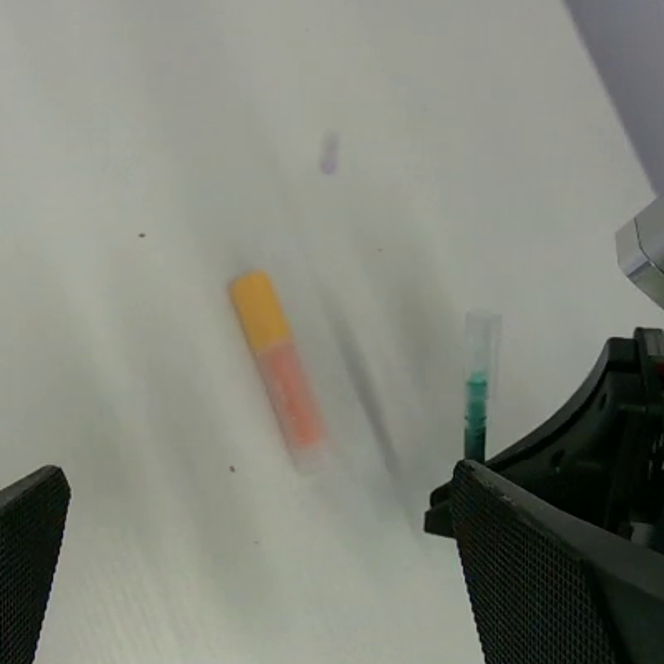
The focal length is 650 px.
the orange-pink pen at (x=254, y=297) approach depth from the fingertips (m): 0.19
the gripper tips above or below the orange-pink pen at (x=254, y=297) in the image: below
